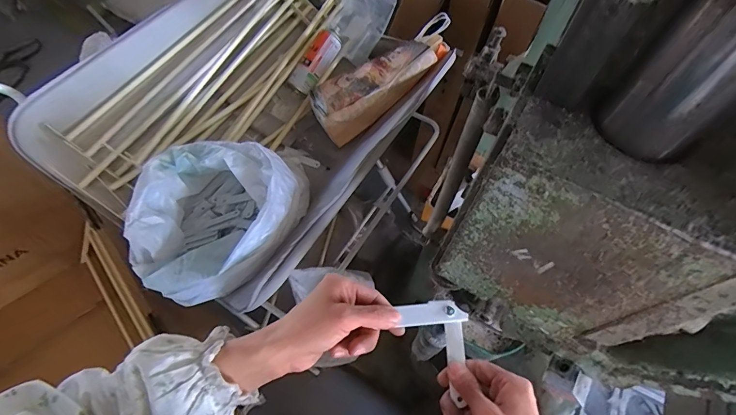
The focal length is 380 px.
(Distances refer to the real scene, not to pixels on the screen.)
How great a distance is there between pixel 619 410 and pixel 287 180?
1.239 meters

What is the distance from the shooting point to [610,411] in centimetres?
118.2

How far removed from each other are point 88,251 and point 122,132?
0.727 m

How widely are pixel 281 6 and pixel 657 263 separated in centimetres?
107.3

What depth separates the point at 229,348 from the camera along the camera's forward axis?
32.9 cm

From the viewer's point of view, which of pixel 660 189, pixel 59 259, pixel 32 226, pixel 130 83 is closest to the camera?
pixel 660 189

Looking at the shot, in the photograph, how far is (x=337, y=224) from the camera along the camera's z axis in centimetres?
141.8

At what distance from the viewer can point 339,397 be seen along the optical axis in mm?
1289

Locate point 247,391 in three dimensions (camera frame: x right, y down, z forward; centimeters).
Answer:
(-10.8, 16.4, 33.8)

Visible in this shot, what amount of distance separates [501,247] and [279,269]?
47.4cm

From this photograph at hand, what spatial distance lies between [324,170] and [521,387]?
2.079 feet

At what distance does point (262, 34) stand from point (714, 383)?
104.3 centimetres

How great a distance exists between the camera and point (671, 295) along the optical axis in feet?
0.457

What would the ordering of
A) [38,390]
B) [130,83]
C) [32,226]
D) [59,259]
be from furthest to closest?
[59,259] > [32,226] > [130,83] > [38,390]

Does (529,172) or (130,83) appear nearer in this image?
(529,172)

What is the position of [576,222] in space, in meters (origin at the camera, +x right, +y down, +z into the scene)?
(0.075, 0.006, 0.137)

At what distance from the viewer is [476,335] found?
578 millimetres

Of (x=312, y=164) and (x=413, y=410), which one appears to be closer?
(x=312, y=164)

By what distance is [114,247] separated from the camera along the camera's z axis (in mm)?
1328

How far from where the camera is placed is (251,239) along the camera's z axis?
60.9cm

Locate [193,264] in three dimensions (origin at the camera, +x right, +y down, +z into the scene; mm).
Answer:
(-294, 97, 638)

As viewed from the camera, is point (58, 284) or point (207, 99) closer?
point (207, 99)

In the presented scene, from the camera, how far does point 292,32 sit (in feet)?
3.405
